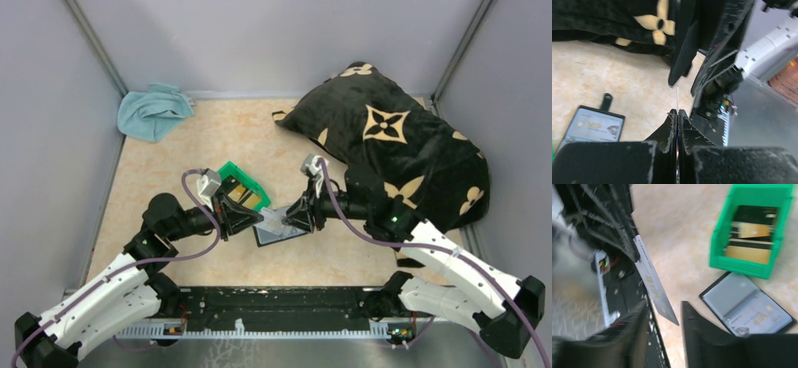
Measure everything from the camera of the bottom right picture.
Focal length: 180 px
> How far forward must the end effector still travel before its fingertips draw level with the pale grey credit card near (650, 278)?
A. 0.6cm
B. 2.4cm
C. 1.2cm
B
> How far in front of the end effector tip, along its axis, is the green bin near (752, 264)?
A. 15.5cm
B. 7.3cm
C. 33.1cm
A
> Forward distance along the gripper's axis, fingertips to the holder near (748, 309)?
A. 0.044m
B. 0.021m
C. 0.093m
C
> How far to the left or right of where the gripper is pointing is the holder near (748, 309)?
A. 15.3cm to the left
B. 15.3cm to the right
B
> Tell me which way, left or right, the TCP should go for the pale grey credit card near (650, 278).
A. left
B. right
A
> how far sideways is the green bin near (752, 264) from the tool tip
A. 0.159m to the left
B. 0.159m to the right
B
